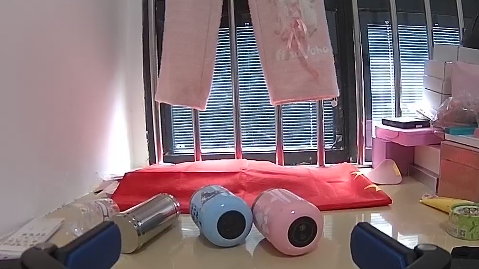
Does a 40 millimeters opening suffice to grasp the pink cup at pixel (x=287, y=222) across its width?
No.
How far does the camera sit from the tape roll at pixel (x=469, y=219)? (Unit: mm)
It's roughly 468 millimeters from the lens.
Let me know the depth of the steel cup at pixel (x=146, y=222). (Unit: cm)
About 52.8 centimeters.
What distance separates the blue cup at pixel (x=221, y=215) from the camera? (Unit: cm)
Estimated at 52.5 centimeters.
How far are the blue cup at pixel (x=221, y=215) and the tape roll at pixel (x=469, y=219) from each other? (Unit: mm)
I get 397 millimeters.
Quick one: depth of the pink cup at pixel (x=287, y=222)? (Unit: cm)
Somewhere near 48.0 centimeters.
